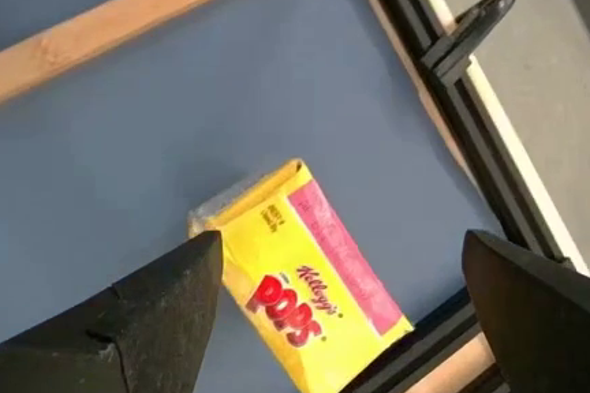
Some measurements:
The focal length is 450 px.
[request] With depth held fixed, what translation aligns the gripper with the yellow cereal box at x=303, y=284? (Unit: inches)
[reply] The offset is 0.5 inches to the left and 0.9 inches down.
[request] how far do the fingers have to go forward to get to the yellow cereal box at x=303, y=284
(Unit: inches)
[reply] Around 0.8 inches to go.
